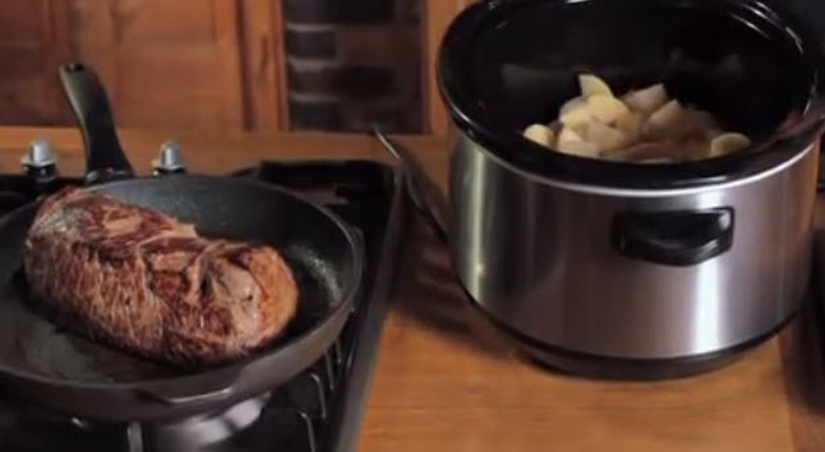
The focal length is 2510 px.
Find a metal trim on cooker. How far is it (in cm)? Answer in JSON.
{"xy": [637, 191], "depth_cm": 188.3}
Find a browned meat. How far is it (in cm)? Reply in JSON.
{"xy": [154, 281], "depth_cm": 192.9}
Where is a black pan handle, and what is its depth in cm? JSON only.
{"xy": [94, 123], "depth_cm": 216.8}
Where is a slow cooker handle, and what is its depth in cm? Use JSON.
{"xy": [674, 235], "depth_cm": 189.6}
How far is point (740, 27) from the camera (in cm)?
210.9
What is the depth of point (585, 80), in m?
2.153
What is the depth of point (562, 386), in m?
2.023
